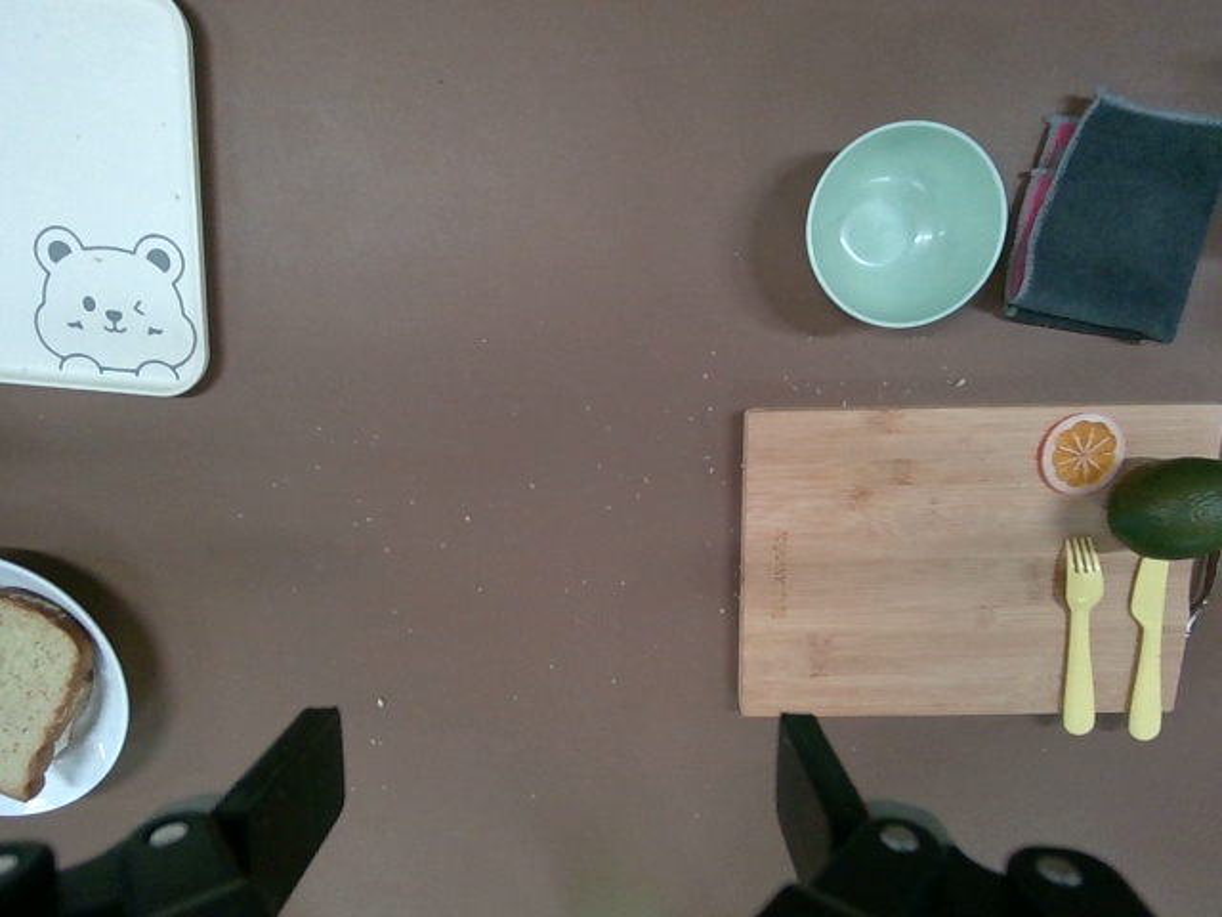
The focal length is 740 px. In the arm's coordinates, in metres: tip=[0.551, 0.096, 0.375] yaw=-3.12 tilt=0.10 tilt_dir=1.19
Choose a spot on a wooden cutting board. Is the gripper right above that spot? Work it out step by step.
Wooden cutting board: at (905, 533)
Where the gripper would land: (616, 435)
Error right in the image ~ 0.207 m
Error up in the image ~ -0.068 m
Image right, in the arm's axes = (cos(yaw), sin(yaw)) = (cos(-3.12), sin(-3.12)) = (-1.000, -0.022)
Image up, in the arm's axes = (-sin(yaw), cos(yaw)) = (0.022, -1.000)
Move = error right * image right + error up * image up = 0.207 * (-1.000, -0.022) + (-0.068) * (0.022, -1.000) = (-0.208, 0.063) m
New position = tip + move = (0.551, 0.096) + (-0.208, 0.063) = (0.343, 0.159) m
Distance to move = sqrt((-0.208)**2 + 0.063**2) = 0.217 m
Lined up (within 0.02 m)? 0.217 >= 0.02, so no
